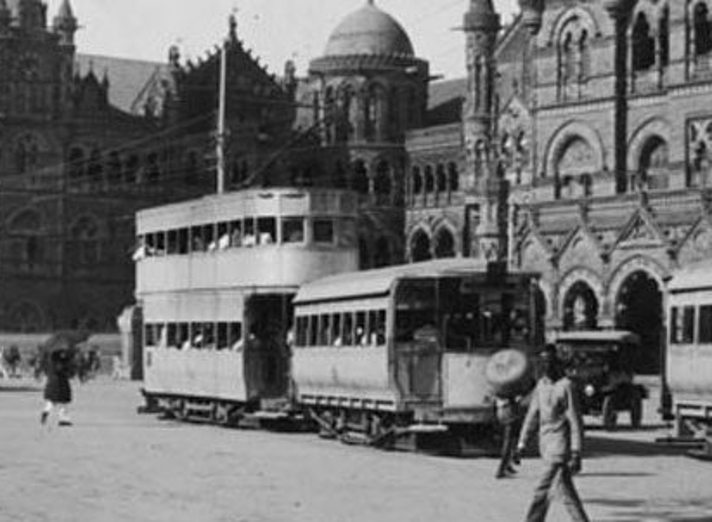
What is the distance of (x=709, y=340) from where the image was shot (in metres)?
26.1

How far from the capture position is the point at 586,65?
193 feet

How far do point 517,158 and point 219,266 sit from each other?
3184 centimetres

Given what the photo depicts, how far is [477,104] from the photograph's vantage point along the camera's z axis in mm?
68126

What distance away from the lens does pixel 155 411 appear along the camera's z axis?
39.4m

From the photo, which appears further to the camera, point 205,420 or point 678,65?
point 678,65

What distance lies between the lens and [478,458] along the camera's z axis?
25.3 m

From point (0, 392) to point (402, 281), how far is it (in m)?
29.5

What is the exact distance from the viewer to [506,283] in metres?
26.0

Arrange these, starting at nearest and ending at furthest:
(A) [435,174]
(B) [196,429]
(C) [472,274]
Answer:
(C) [472,274] < (B) [196,429] < (A) [435,174]

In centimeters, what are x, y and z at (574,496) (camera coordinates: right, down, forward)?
(184, 198, 1435)

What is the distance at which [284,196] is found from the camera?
33.3 metres

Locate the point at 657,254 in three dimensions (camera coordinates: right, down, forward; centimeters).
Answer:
(882, -21, 4975)

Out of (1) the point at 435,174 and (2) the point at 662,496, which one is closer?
(2) the point at 662,496

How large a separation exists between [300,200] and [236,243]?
6.35 feet

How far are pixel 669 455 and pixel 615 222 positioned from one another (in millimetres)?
25958

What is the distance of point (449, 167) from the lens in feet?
249

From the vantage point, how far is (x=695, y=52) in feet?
181

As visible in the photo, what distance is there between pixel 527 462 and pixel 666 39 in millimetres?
34433

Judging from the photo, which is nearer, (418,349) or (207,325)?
(418,349)

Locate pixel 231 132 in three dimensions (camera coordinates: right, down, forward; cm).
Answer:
(-582, -598, 7894)

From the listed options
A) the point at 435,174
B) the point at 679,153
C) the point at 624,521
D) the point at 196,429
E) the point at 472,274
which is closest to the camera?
the point at 624,521

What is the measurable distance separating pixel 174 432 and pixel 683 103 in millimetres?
28813
